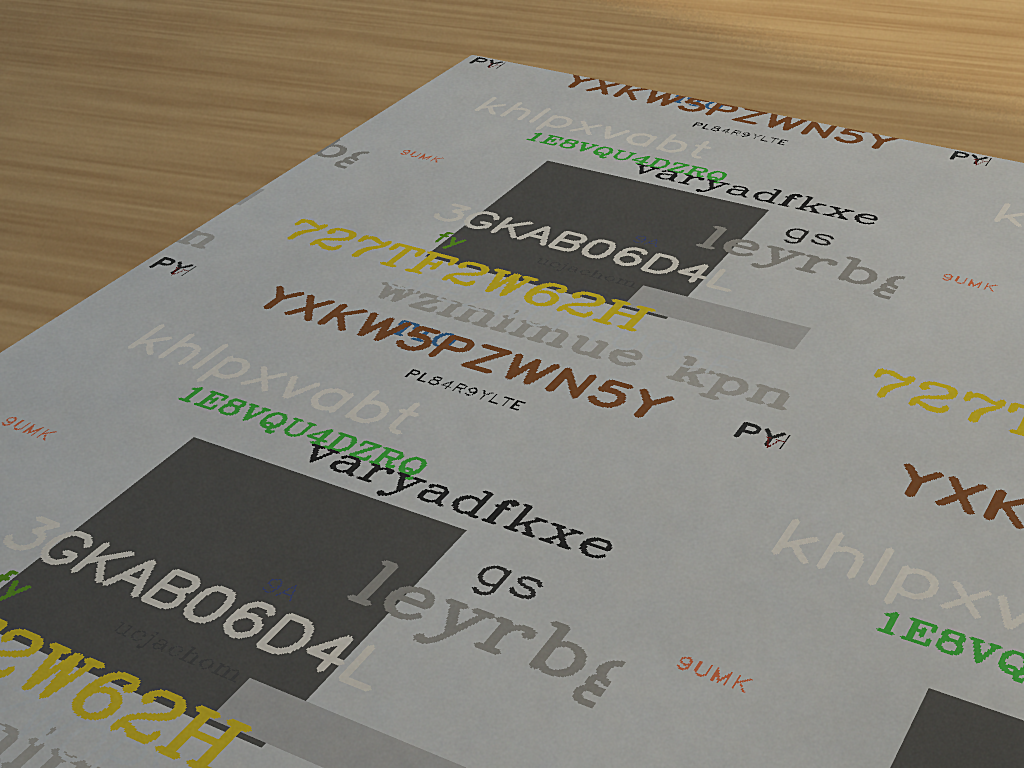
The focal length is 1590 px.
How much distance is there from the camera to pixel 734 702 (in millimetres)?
224

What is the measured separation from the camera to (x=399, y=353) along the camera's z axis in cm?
30.4

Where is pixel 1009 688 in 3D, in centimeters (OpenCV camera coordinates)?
(7.1, 4.3, 22.5)

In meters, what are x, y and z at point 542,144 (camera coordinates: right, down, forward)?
(0.007, -0.058, 0.386)

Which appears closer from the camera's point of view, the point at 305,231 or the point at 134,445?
the point at 134,445

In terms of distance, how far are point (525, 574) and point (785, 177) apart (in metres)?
0.16

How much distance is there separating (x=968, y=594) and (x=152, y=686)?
123mm

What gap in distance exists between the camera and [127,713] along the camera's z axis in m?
0.22

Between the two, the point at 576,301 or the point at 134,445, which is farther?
the point at 576,301

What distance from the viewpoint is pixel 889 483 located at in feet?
0.88

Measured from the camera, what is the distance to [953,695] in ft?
0.74

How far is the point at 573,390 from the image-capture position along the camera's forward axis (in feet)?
0.96

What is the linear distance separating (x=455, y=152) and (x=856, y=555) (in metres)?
0.17

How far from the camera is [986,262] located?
0.33 metres

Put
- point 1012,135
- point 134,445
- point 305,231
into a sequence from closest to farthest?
point 134,445, point 305,231, point 1012,135

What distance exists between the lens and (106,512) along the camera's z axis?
0.861ft

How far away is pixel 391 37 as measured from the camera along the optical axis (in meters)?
0.45

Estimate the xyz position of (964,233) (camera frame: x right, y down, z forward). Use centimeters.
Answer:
(9.8, -3.3, 34.4)

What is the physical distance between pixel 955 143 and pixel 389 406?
173 millimetres

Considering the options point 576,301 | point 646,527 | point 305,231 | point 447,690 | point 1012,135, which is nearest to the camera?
point 447,690

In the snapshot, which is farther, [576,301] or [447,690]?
[576,301]

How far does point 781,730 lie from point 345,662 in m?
0.06

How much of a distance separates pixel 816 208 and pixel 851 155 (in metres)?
0.03
